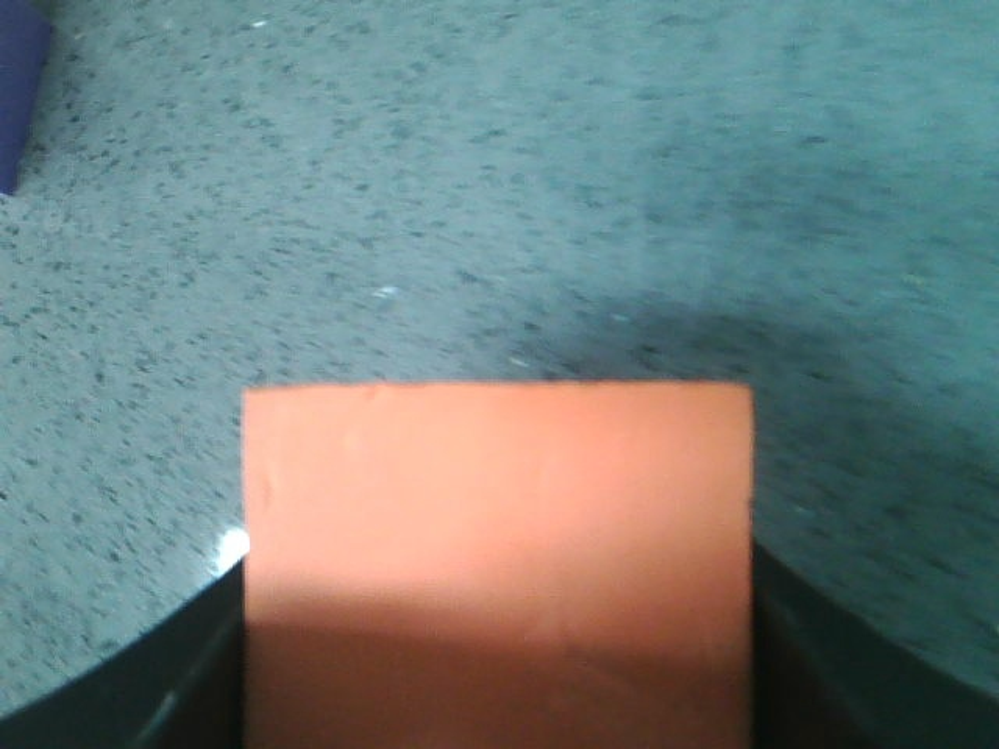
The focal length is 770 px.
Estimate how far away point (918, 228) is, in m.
0.201
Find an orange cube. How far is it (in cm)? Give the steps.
Position in the image: (495, 546)
Edges: (245, 565), (751, 565)
Size in pixels = 751 - 245 = 506 px
True size ~ 5.7 cm
Distance = focal length * true size / size in pixels = 770 * 5.7 / 506 = 8.7 cm
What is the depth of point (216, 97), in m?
0.240
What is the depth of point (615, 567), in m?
0.087
